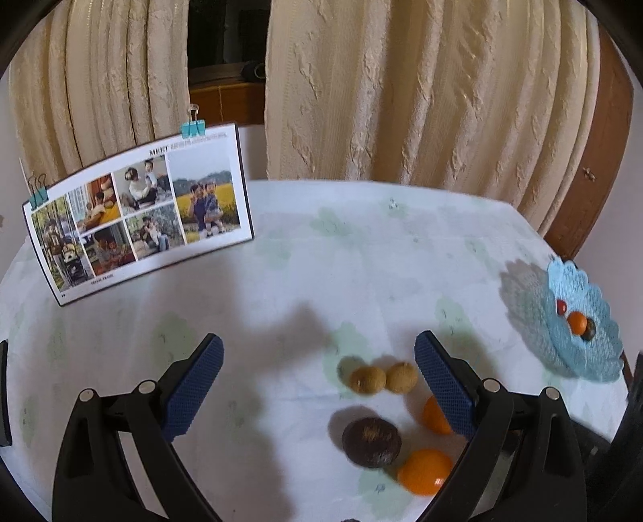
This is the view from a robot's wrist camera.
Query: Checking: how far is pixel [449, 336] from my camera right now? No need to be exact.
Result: 215 mm
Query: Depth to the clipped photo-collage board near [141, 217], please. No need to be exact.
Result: 214 mm
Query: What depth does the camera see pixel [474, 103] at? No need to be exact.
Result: 415 mm
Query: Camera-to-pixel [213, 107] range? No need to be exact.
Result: 471 mm
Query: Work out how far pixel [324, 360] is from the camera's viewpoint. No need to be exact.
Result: 194 mm
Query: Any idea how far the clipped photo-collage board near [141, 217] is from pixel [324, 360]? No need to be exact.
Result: 237 mm
